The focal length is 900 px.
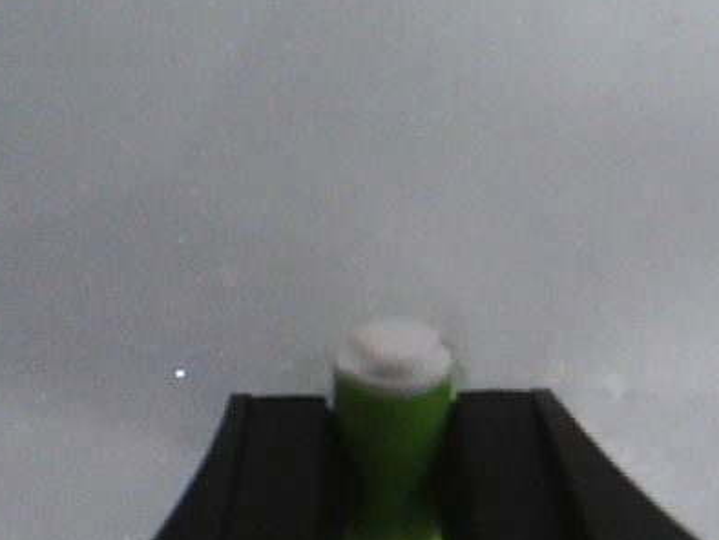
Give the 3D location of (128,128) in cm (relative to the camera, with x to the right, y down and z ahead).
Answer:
(-3.1, -1.9, 11.9)

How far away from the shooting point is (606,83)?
118 millimetres

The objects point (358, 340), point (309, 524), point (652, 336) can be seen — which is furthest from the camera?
point (652, 336)

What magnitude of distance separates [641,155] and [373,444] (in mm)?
54

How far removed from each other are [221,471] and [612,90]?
0.070m

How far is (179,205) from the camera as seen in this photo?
123 mm

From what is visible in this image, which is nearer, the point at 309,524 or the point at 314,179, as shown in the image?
the point at 309,524

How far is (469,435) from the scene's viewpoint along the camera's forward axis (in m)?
0.101

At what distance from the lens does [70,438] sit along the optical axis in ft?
0.440

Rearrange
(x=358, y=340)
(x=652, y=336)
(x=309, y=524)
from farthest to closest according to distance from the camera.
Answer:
(x=652, y=336) > (x=358, y=340) > (x=309, y=524)

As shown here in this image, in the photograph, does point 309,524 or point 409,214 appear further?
point 409,214

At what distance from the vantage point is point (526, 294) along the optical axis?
0.419ft

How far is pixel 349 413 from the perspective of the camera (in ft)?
0.348

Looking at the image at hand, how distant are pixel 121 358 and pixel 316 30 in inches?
2.13

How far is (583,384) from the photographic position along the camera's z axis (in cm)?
13.2

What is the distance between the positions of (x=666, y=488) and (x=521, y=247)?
4.5 centimetres

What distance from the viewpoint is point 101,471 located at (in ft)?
0.446

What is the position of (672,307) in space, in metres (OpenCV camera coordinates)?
(0.045, 0.005, 0.129)

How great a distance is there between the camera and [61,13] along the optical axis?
114mm

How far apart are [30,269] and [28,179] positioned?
0.013 metres

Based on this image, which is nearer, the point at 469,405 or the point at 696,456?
the point at 469,405

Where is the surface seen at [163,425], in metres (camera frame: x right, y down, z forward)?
(-0.029, 0.023, 0.134)
